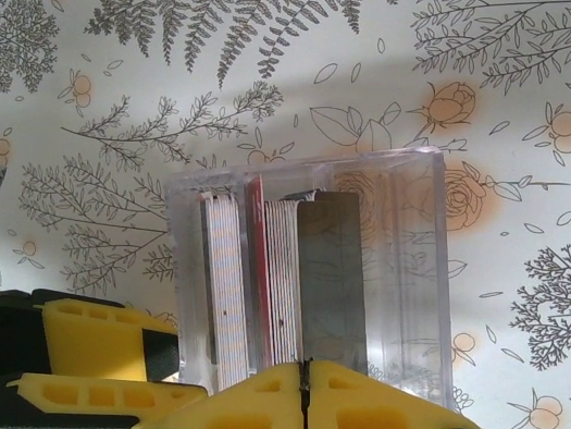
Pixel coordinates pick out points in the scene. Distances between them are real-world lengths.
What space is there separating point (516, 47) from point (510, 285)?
3.84 inches

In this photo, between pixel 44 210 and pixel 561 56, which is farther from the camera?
pixel 44 210

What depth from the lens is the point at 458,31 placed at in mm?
175

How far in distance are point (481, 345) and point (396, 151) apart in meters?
0.090

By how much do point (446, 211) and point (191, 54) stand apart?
140 mm

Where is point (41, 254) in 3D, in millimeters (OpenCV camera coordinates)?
(-134, 22, 236)

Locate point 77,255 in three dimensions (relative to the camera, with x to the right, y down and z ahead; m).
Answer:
(-0.111, 0.022, 0.230)

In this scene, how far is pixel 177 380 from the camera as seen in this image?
0.651ft

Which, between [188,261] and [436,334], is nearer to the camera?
[436,334]

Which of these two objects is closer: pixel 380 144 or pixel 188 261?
pixel 380 144

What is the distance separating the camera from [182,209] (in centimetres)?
21.0

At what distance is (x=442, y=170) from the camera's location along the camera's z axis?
0.585 feet

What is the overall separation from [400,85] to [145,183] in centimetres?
13.2

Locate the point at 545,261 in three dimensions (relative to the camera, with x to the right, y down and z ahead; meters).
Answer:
(0.106, 0.019, 0.168)

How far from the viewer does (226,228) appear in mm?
146

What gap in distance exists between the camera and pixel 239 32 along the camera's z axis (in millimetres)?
200

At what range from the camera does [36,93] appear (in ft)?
0.765

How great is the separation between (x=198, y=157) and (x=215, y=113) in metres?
0.023

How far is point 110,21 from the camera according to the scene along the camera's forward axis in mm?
219

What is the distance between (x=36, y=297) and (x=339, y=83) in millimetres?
160

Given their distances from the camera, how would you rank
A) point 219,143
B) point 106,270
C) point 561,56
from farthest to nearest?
point 106,270
point 219,143
point 561,56

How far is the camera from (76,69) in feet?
0.740

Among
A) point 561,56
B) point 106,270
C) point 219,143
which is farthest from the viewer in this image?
point 106,270
